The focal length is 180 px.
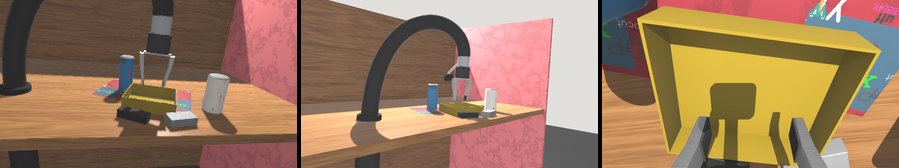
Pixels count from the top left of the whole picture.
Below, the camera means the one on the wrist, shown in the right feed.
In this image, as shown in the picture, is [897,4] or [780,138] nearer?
[897,4]

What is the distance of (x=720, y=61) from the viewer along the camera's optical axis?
17.5cm

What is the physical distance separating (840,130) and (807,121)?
49 mm

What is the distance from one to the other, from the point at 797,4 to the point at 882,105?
0.501 feet

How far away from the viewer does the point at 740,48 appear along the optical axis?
0.17 metres

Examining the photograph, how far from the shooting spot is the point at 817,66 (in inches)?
6.84

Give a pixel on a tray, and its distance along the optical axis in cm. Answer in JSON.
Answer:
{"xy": [750, 80], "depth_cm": 18.6}

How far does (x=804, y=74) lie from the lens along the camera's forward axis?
7.08 inches

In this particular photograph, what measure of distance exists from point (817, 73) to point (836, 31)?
0.04m

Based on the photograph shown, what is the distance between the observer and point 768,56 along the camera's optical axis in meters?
0.17

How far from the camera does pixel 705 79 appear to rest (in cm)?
18.7

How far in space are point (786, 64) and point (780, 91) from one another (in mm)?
33

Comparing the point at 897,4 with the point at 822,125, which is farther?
the point at 822,125

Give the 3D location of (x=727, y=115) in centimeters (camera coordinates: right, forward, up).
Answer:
(-2.8, 21.5, -3.8)

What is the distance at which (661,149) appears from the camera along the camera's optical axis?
0.864 ft

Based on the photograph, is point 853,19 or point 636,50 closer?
point 853,19

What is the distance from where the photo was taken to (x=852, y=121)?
218 millimetres

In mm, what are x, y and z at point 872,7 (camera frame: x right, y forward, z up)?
(99, 146, 62)
